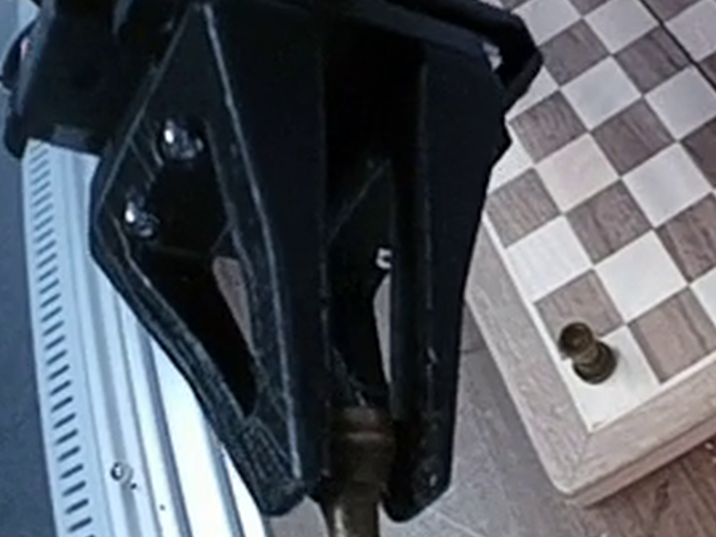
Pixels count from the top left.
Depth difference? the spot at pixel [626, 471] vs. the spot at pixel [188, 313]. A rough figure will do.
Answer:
18 centimetres.
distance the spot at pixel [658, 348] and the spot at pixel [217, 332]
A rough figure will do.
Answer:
23 centimetres.
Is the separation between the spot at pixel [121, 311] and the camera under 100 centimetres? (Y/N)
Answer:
Y.
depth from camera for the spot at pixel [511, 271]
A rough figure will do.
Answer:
39 centimetres.
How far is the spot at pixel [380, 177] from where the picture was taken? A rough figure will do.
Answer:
17 centimetres.
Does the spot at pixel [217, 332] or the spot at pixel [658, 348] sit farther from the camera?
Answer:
The spot at pixel [658, 348].
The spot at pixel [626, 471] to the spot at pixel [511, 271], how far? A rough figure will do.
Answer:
10 centimetres.
